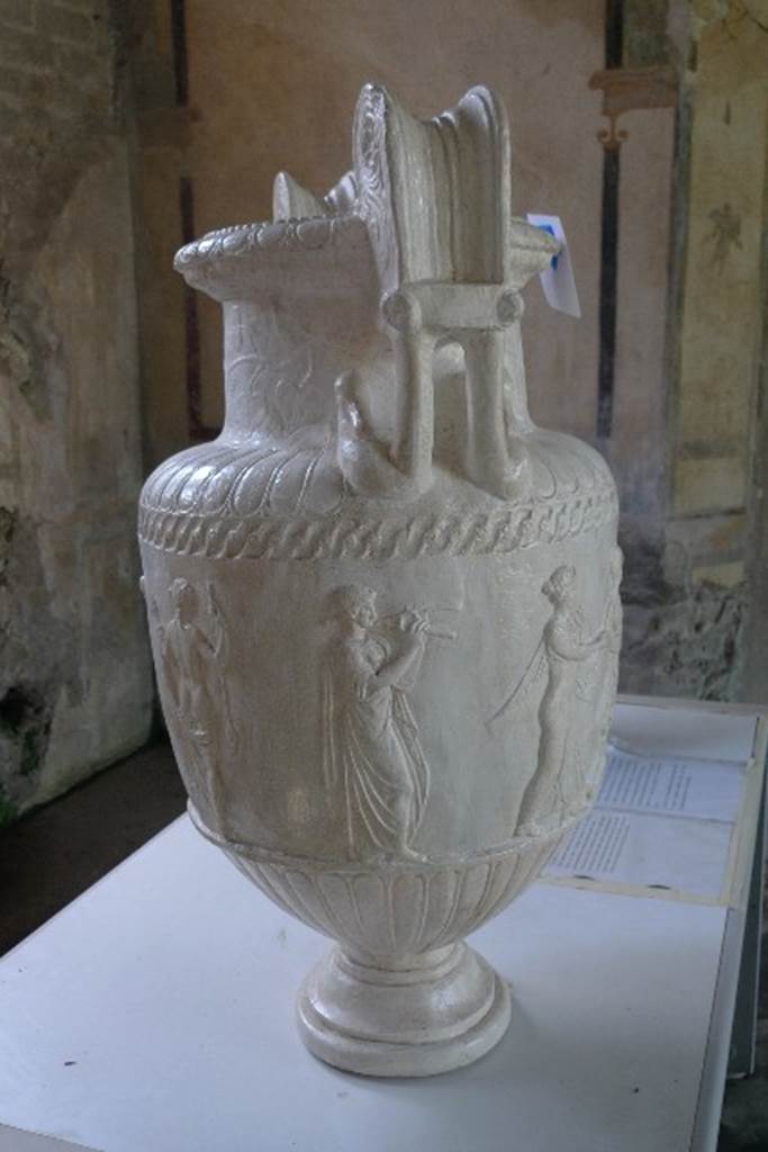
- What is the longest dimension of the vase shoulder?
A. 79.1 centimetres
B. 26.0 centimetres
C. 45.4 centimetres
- B.
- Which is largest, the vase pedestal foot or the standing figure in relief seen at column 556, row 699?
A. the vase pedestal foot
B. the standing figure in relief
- B.
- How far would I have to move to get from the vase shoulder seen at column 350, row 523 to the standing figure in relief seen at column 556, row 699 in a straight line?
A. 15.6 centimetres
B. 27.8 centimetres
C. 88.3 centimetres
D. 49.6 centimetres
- A.
